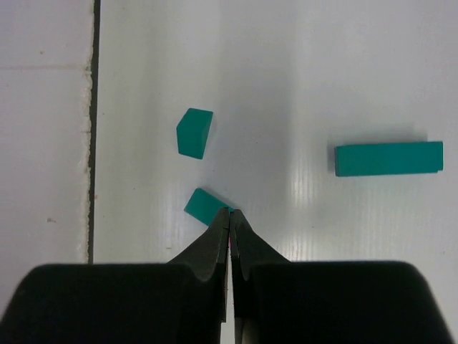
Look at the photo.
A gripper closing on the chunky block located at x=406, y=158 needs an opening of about 2.4 cm.
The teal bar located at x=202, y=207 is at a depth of 26.9 cm.
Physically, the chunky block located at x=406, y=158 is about 8.1 cm in length.
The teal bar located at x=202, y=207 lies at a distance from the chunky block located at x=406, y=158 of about 17.8 cm.
